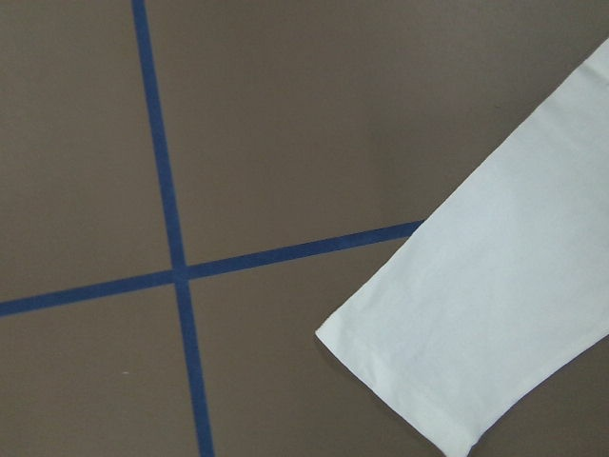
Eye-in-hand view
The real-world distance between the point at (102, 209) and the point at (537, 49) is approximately 35.4 centimeters.
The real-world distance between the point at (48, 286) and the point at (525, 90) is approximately 38.2 centimeters.
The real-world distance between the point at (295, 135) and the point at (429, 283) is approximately 14.7 centimeters.
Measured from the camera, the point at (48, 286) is 31.0 centimeters away.
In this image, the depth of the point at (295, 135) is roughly 33.1 centimeters.
